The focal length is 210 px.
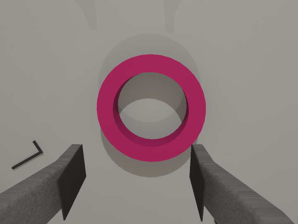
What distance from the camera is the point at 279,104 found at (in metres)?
0.226

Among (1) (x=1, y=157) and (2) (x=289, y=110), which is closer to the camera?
(2) (x=289, y=110)

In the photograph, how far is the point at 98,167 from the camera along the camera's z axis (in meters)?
0.257

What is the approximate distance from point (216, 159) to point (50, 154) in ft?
0.641

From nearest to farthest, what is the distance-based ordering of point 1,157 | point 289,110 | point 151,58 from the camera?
point 151,58 → point 289,110 → point 1,157

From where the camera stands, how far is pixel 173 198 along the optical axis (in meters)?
0.258

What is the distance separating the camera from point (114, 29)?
22.2 cm

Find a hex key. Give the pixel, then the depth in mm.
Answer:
[31,157], 258 mm

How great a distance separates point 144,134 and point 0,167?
0.612 feet

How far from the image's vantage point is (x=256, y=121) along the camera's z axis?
231 mm

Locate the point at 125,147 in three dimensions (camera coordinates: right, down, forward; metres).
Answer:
(-0.024, 0.037, 0.223)

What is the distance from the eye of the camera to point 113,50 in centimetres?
22.7

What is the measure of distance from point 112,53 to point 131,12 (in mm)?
46

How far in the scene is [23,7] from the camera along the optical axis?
225mm

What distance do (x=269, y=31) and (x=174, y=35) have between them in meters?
0.093

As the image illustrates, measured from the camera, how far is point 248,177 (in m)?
0.245

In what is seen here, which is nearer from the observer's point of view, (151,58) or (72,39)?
(151,58)

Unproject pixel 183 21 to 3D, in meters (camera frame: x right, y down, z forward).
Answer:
(0.035, -0.091, 0.216)
